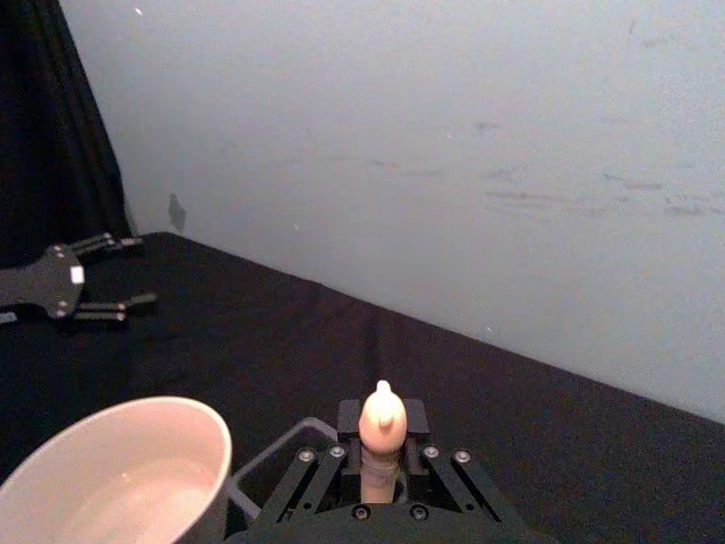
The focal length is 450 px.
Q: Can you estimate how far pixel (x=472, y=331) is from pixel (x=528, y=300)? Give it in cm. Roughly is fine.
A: 8 centimeters
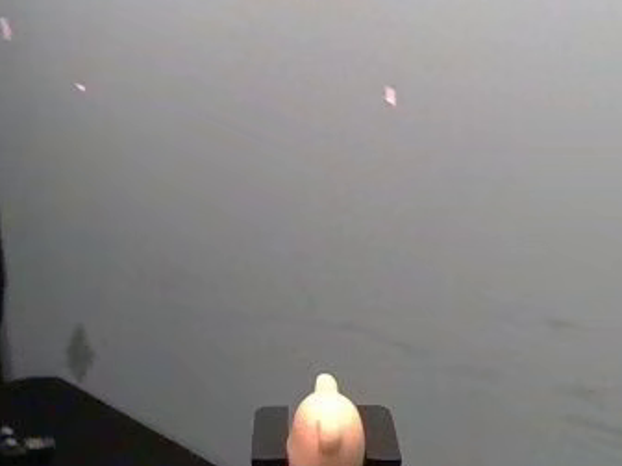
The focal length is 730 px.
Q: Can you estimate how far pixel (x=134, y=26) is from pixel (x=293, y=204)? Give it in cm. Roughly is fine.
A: 27 centimeters
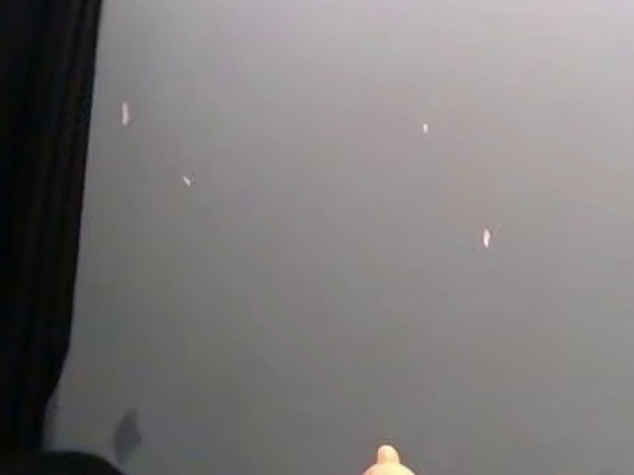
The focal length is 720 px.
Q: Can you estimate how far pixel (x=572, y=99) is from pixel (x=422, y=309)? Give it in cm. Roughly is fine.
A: 20 centimeters
